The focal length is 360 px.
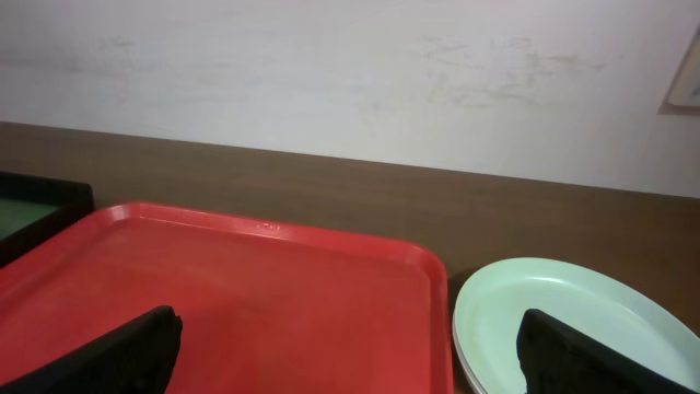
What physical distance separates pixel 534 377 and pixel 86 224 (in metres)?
0.462

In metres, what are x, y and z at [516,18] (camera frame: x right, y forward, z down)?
(0.239, 0.495, -0.250)

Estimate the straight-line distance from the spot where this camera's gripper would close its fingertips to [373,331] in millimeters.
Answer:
227

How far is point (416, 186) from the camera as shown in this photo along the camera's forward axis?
55.6 centimetres

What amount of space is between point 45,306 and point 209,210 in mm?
196

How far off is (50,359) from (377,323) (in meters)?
0.256

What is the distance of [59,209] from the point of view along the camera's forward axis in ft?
1.263

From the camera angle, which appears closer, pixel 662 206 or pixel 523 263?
pixel 523 263

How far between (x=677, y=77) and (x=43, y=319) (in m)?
0.792

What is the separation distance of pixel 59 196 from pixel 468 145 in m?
0.592

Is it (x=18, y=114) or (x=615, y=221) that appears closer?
(x=615, y=221)

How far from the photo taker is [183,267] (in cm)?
36.7

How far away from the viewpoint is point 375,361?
27.7 centimetres

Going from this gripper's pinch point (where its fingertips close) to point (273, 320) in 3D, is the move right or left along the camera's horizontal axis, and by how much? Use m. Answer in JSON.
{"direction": "left", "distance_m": 0.063}

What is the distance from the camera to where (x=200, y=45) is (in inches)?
23.60

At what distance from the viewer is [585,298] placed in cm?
34.3

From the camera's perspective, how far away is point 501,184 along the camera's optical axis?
571 millimetres

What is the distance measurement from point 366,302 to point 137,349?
0.273m

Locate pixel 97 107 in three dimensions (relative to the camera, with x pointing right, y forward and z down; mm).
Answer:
(-493, 696, -174)

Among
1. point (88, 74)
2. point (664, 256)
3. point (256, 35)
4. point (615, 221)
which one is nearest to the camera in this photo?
point (664, 256)

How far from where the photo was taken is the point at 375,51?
1.811 feet

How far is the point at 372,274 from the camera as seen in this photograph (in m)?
0.371

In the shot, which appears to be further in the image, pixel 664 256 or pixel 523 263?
pixel 664 256

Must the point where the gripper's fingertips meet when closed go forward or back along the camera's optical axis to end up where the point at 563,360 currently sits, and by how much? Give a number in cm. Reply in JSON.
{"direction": "back", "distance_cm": 2.0}

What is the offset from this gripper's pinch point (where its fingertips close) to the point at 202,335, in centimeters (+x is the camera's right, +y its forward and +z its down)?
(-11.9, 19.8, 8.1)

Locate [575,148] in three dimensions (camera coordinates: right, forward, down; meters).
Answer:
(0.365, 0.561, -0.075)

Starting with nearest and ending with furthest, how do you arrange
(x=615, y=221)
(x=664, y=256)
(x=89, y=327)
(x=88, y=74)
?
1. (x=89, y=327)
2. (x=664, y=256)
3. (x=615, y=221)
4. (x=88, y=74)
